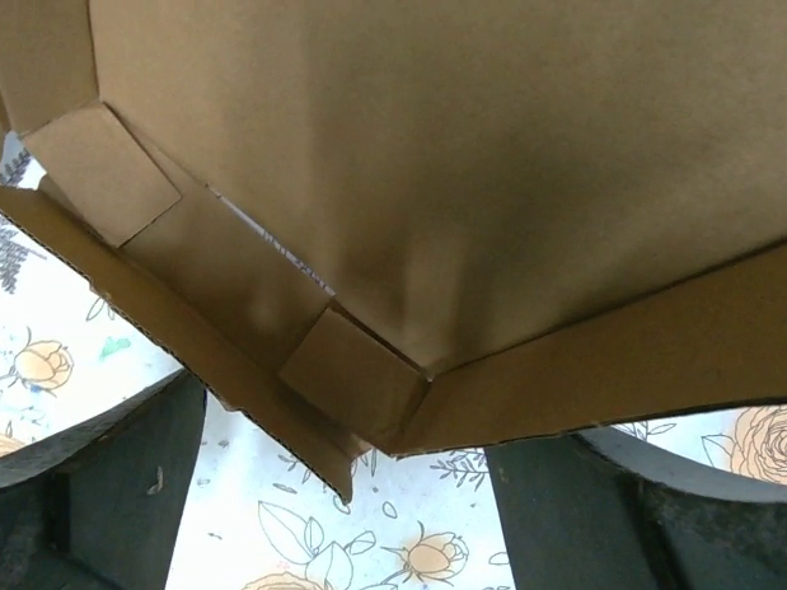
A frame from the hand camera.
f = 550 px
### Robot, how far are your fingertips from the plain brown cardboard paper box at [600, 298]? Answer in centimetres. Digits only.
7.2

